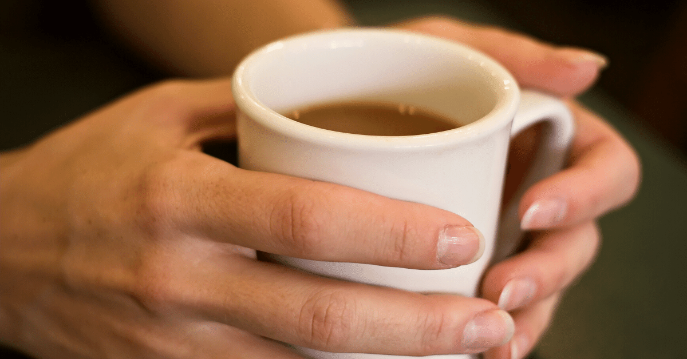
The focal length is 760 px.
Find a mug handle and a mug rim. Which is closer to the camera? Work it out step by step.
Mug handle: at (541, 160), depth ≈ 25.8 cm
Mug rim: at (378, 141), depth ≈ 18.4 cm
Depths: 18.4 < 25.8
Closer to the camera: mug rim
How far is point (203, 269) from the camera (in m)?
0.21
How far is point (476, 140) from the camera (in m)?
0.19
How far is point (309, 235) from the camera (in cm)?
19.0
